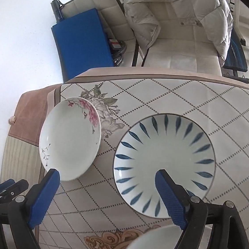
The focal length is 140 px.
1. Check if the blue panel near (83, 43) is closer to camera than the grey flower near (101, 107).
no
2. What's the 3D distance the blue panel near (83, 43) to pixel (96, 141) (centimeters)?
66.5 cm
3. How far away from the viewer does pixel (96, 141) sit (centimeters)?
28.3 cm
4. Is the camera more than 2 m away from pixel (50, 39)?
no
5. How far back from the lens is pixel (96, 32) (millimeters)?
639 mm
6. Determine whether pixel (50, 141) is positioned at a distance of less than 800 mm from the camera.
yes
